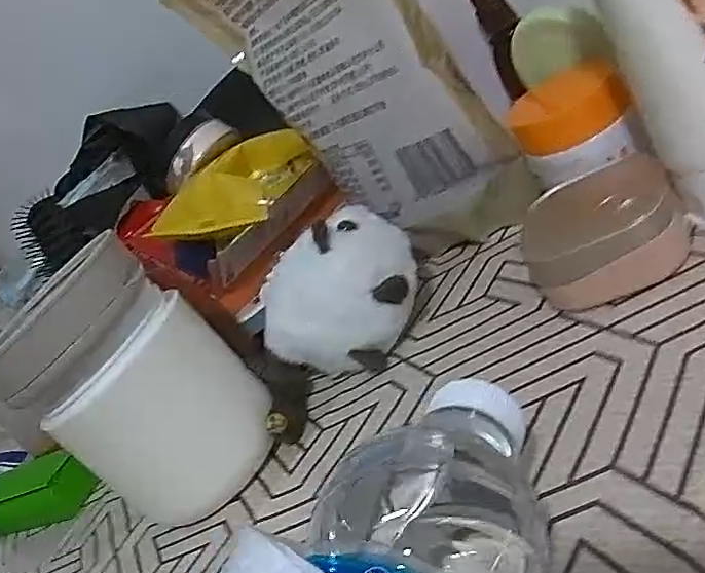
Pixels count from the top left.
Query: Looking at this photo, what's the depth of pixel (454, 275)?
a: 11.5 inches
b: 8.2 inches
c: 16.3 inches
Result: c
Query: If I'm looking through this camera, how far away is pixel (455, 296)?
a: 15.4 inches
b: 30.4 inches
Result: a
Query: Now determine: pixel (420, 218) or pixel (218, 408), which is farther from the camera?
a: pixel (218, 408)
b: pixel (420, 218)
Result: b
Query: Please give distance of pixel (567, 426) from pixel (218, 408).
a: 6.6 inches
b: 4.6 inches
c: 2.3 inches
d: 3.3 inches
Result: a
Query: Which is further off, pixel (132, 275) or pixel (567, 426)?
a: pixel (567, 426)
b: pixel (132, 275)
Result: b
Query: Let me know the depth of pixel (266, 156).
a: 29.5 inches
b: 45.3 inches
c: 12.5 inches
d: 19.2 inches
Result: d
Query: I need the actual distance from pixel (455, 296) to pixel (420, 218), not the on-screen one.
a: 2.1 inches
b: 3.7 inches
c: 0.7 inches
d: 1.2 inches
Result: a
